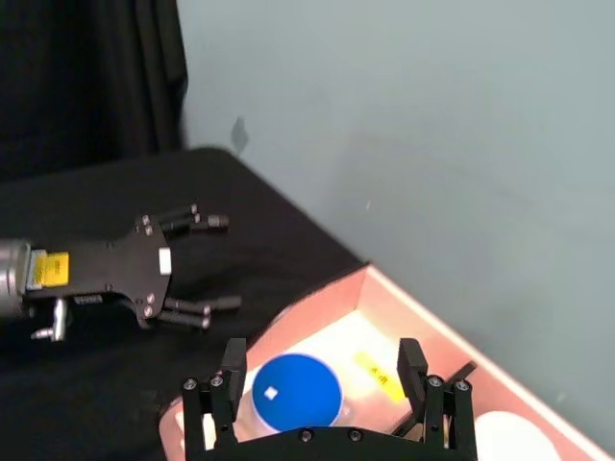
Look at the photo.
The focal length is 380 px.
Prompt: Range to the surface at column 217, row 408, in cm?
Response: It's 12.7 cm away.

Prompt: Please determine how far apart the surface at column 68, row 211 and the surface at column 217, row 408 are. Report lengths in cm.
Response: approx 54.4 cm

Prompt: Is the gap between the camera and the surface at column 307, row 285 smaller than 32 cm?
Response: Nope.

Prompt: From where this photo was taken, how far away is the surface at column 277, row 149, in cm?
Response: About 63.9 cm from the camera.

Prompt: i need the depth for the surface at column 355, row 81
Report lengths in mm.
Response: Roughly 459 mm.

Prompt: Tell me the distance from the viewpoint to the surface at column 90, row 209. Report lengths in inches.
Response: Somewhere near 22.2 in.

